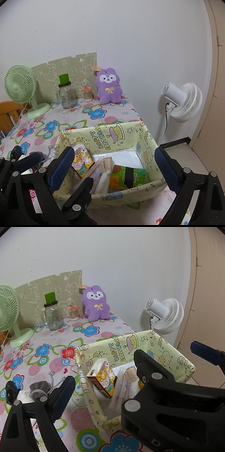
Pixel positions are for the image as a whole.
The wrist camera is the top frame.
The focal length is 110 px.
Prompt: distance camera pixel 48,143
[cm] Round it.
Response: 32

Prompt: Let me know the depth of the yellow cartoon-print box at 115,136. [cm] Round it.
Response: 24

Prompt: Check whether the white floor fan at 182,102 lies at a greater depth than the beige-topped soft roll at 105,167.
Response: Yes

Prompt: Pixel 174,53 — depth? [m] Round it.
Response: 0.60

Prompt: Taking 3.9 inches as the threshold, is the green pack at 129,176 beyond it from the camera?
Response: Yes

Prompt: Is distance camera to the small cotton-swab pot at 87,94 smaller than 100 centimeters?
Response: Yes

